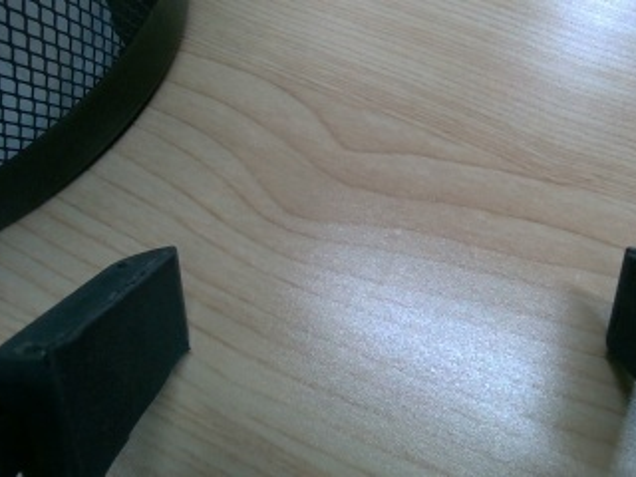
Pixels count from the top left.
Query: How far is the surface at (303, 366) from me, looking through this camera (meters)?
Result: Measured from the camera, the surface at (303, 366) is 0.102 meters away.
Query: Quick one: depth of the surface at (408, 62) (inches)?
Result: The distance between the lens and the surface at (408, 62) is 5.5 inches.
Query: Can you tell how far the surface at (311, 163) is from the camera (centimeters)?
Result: The camera is separated from the surface at (311, 163) by 12.6 centimeters.
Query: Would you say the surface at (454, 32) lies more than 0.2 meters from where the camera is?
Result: No
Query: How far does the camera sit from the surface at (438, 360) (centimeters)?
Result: Relative to the camera, the surface at (438, 360) sits at a depth of 10.0 centimeters.
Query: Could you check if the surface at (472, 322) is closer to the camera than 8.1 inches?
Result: Yes
